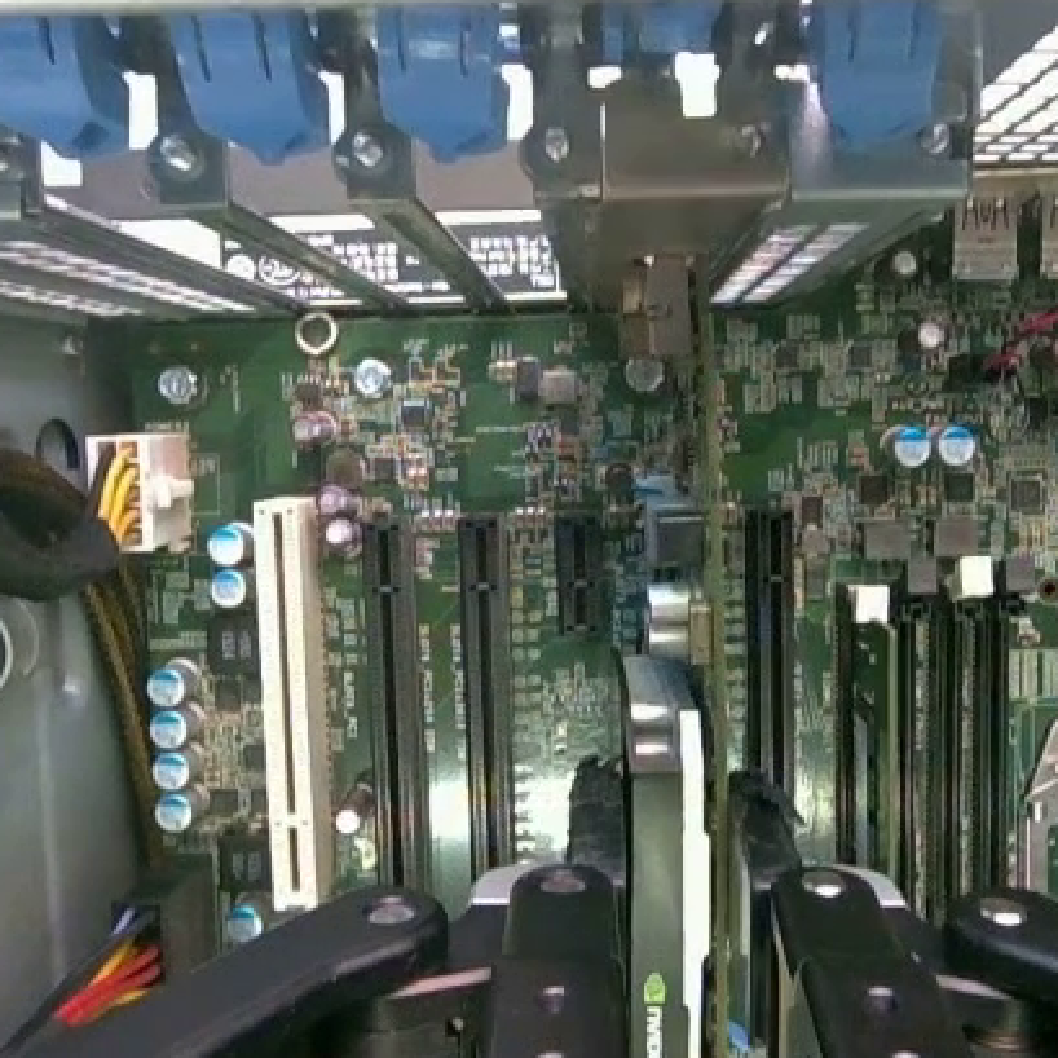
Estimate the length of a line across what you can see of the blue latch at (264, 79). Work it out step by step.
Physical span ≈ 1.2 cm
Edge pixels: (187, 96), (316, 69)
Span in pixels = √((316 - 187)² + (96 - 69)²) = 132 px
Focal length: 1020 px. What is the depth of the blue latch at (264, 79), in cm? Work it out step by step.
Distance from the camera = focal length × physical span / span in pixels = 1020 × 1.2 / 132 = 9.3 cm
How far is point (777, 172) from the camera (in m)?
0.11
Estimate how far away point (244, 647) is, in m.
0.22
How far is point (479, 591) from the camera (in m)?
0.22
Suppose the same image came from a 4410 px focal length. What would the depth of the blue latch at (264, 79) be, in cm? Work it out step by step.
Distance from the camera = focal length × physical span / span in pixels = 4410 × 1.2 / 132 = 40.1 cm
